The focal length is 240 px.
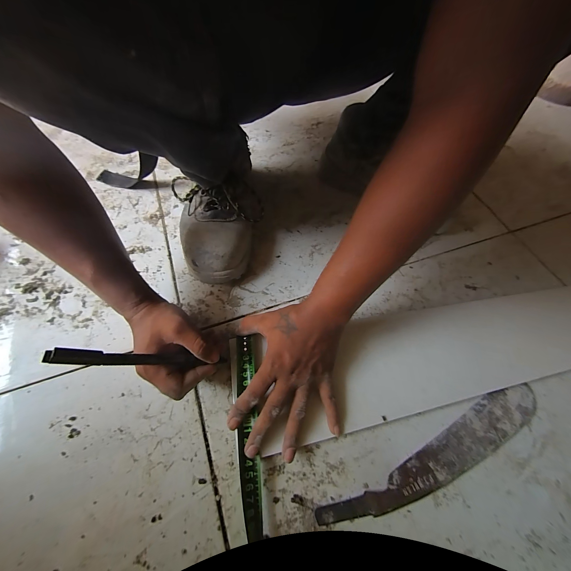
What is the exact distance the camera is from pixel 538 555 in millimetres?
249

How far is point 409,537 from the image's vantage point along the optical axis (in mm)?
247

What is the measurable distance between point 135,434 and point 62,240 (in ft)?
0.72

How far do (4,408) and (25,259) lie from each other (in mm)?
216

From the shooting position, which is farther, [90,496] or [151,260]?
[151,260]

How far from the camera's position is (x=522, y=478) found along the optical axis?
0.919 ft

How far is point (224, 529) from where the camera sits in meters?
0.24

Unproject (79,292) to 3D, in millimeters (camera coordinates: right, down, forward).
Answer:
(-297, 11, 349)

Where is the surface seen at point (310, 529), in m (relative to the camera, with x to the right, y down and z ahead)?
(0.025, 0.247, 0.245)

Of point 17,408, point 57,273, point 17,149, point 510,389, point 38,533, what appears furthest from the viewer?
point 57,273

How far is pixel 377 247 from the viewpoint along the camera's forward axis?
212 millimetres

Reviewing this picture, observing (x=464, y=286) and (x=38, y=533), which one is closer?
(x=38, y=533)

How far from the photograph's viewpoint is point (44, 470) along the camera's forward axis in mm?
254

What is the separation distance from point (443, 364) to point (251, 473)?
0.28 m

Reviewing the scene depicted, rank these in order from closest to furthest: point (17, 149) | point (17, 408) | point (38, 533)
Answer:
point (17, 149) → point (38, 533) → point (17, 408)

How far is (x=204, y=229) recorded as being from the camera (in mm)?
341

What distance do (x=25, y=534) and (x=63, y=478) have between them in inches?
1.82

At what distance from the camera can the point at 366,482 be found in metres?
0.27

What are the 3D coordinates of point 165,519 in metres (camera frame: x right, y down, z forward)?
(-0.120, 0.234, 0.243)

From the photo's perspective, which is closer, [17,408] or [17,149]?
[17,149]

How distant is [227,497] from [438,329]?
0.35 m

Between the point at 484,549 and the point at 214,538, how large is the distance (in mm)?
273

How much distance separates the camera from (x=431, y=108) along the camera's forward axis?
166 mm
